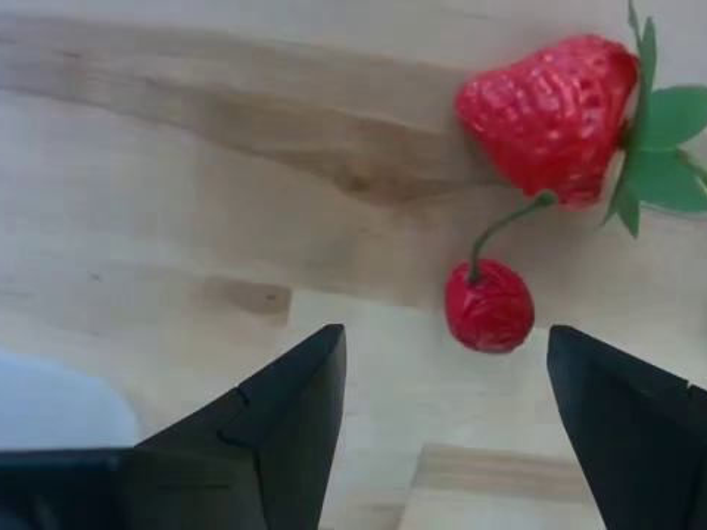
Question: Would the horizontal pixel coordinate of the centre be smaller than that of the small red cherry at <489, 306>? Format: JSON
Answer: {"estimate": "yes"}

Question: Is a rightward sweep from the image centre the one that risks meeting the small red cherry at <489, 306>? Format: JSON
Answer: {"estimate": "yes"}

